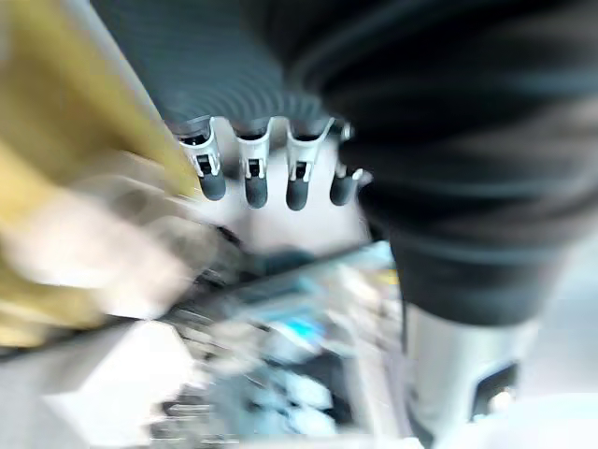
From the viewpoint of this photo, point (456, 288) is 7.9 centimeters away.
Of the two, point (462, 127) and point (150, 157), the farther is point (150, 157).
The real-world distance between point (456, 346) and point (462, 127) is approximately 11.7 centimeters.
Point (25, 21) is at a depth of 34.1 centimeters.
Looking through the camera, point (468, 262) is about 7.1 centimeters away.
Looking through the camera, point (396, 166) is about 6.2 centimeters away.
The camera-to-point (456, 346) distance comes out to 13.7 centimeters.
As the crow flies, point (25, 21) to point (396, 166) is 52.2 centimeters.
